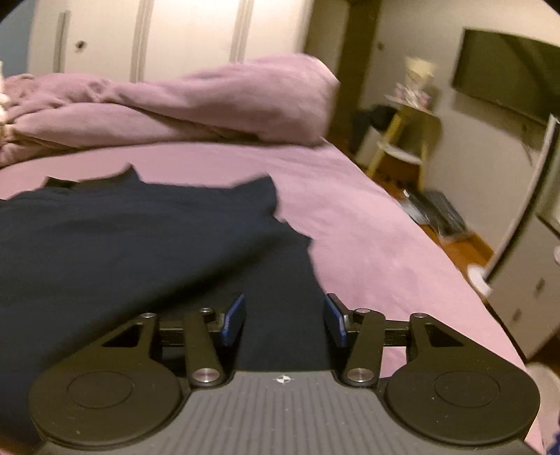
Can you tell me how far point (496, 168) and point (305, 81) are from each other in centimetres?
146.6

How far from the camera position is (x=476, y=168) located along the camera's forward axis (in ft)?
4.530

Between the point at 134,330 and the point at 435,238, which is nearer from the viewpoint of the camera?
the point at 134,330

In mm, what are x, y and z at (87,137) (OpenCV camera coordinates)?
(-497, -253, 492)

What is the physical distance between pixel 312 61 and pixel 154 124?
45.9 cm

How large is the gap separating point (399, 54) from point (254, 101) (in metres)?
2.406

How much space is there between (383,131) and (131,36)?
222.7cm

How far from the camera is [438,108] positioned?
164.7cm

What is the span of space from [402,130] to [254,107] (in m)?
1.920

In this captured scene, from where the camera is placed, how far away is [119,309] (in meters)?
0.122

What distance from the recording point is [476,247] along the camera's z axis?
4.586ft

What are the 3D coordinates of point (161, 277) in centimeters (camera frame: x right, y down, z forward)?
(-7.4, 2.5, 14.8)

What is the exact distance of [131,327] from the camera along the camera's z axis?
0.077 meters

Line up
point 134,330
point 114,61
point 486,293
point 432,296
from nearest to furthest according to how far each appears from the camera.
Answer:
1. point 134,330
2. point 432,296
3. point 486,293
4. point 114,61

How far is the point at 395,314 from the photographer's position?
0.230 metres

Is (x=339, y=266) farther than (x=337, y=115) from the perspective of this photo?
No

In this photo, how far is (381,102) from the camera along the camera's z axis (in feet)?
7.753

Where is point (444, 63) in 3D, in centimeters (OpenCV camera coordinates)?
(131.1, -140.1, 145.4)

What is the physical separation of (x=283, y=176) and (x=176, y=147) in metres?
0.274

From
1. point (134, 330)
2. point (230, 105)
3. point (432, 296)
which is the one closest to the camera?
point (134, 330)

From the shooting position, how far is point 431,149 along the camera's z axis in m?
1.785

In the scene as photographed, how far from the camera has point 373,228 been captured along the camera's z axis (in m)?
0.369

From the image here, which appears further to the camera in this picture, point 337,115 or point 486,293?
point 337,115
